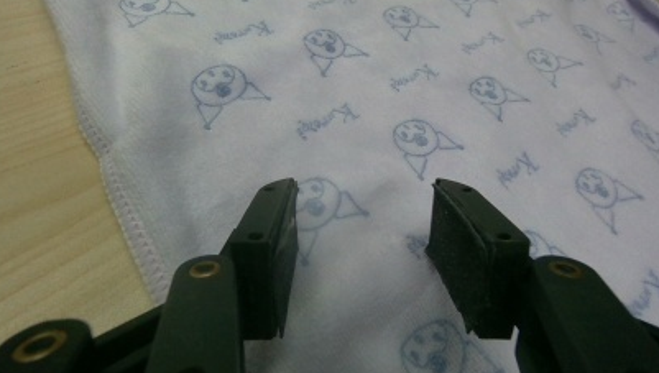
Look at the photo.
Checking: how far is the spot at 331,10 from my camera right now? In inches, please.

The camera is 7.3 in from the spot at 331,10.

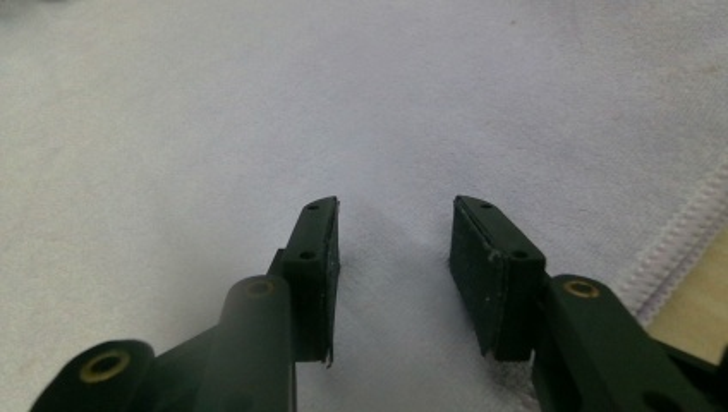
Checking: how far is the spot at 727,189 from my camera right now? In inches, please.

The camera is 5.2 in from the spot at 727,189.

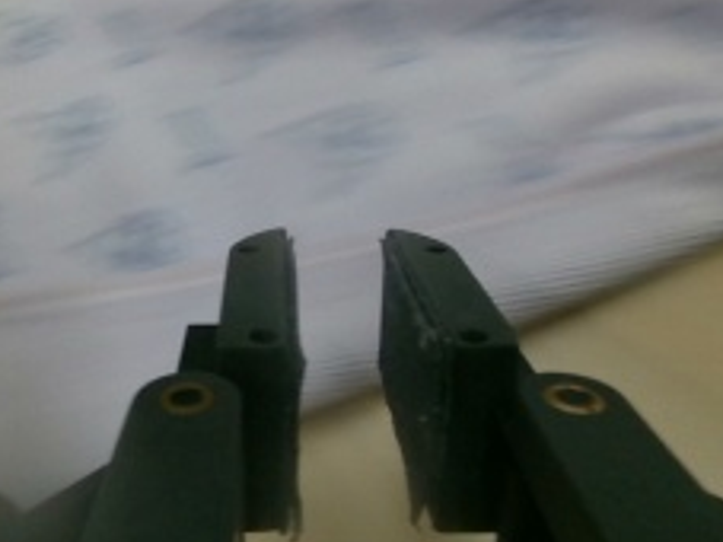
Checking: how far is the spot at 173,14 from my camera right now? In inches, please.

The camera is 9.6 in from the spot at 173,14.

